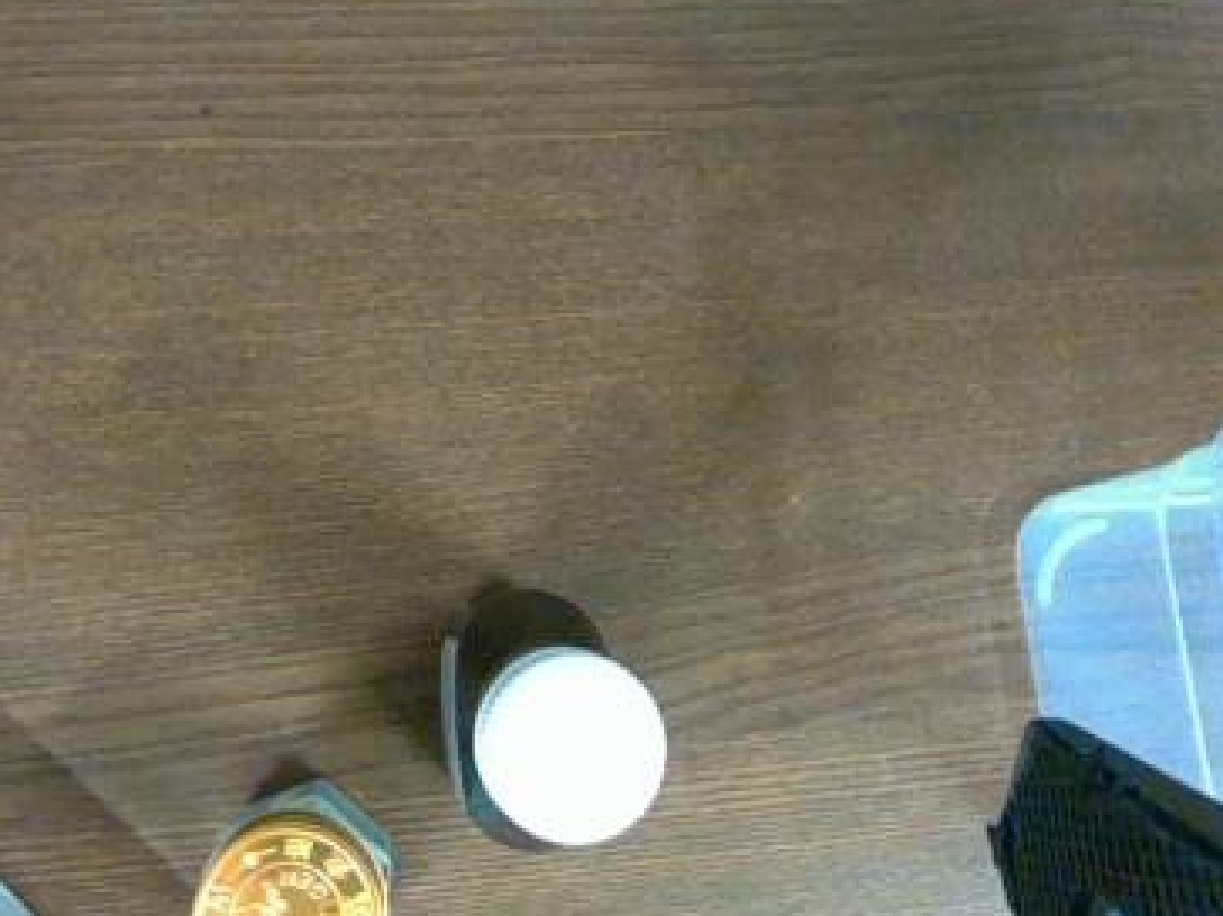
Planning a pinch grasp on the white cap: how wide is it? A rough figure will do.
3 cm
